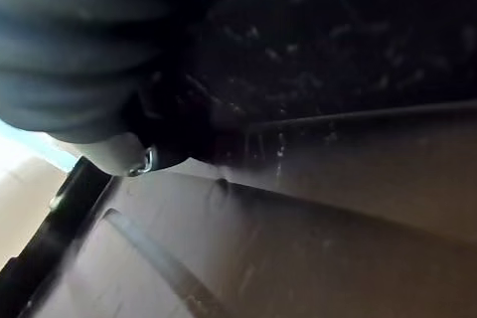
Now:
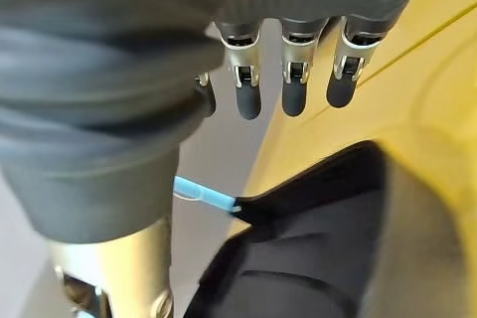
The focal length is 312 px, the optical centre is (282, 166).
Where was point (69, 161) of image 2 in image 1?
moved
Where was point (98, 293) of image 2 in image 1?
moved
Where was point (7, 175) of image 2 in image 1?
moved
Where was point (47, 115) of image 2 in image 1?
moved
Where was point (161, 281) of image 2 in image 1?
on the gripper
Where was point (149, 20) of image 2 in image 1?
on the gripper
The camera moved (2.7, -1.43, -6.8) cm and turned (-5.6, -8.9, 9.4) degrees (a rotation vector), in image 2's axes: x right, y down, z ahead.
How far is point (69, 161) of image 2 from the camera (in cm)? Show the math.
In image 1: it moved, so can't triangulate
Depth by eye ≈ 5.6 cm
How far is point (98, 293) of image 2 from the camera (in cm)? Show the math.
In image 1: it moved, so can't triangulate
Depth by eye ≈ 9.0 cm
